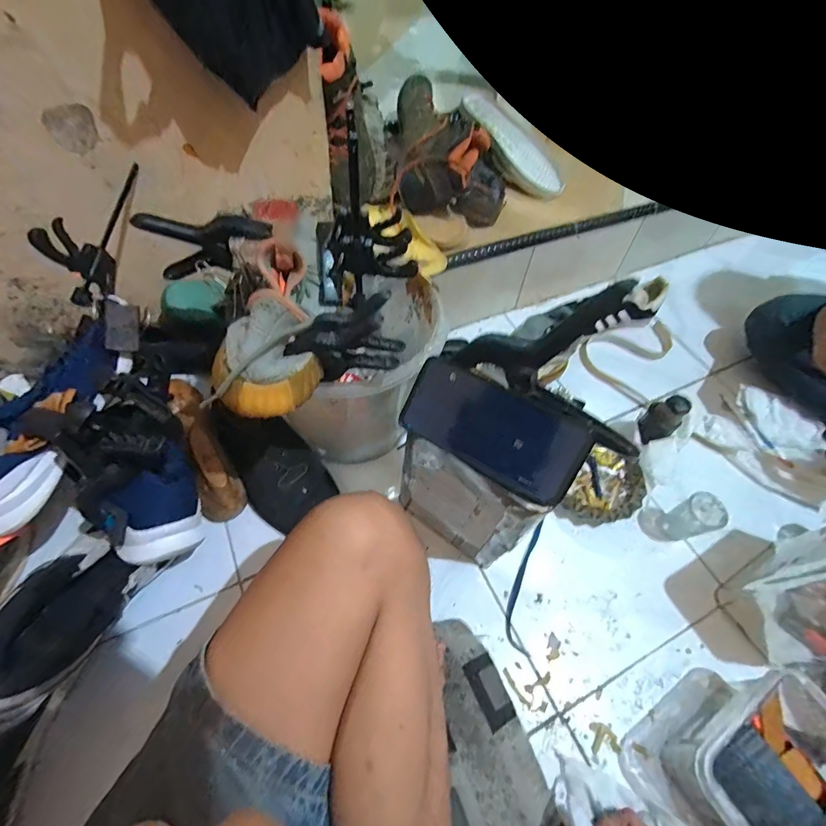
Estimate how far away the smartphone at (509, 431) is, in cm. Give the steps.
Edge pixels: (413, 386), (580, 470)
True size across the line of sight: about 17.4 cm
Size in the image = sqrt((580 - 413)^2 + (470 - 386)^2) = 187 px
Focal length: about 410 px
Distance from the camera = focal length * true size / size in the image = 410 * 17.4 / 187 = 38.1 cm
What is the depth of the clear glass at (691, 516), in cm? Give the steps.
Edge pixels: (661, 527), (725, 508)
True size across the line of sight: about 9.6 cm
Size in the image = sqrt((725 - 661)^2 + (527 - 508)^2) = 67 px
Distance from the camera = focal length * true size / size in the image = 410 * 9.6 / 67 = 58.7 cm
